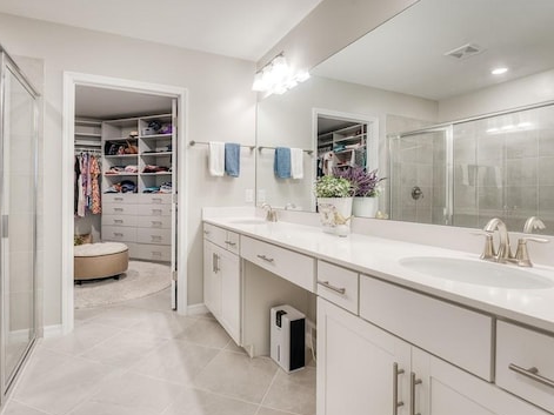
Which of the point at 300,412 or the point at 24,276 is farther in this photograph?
the point at 24,276

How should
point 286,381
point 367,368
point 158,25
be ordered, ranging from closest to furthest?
point 367,368
point 286,381
point 158,25

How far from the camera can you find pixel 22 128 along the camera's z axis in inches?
73.0

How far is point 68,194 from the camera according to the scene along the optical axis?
7.25 feet

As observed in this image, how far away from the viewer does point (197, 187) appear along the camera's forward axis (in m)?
2.64

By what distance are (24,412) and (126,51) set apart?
8.17 ft

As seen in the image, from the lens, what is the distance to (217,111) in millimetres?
2694

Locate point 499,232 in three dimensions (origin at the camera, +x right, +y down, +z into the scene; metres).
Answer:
(0.76, 0.08, 1.11)

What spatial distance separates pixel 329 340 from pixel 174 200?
6.32 ft

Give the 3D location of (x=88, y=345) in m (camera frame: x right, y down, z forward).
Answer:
(-1.36, 0.98, 2.09)

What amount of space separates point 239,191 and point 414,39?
1816mm

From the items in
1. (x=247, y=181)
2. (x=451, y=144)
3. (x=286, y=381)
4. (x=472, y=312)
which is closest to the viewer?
(x=472, y=312)

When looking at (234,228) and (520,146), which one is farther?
(234,228)

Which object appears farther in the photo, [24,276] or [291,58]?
[291,58]

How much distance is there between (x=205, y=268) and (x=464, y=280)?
2.01 meters

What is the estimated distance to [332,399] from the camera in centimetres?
120

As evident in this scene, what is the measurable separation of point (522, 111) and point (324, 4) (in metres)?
1.49

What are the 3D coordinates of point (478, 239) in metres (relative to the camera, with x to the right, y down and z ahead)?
(0.78, 0.12, 1.25)

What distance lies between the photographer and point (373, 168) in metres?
1.73

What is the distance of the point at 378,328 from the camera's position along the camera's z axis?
0.99m

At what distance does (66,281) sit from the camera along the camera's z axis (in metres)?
2.22

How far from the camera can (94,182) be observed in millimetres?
4535

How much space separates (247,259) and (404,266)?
95 centimetres
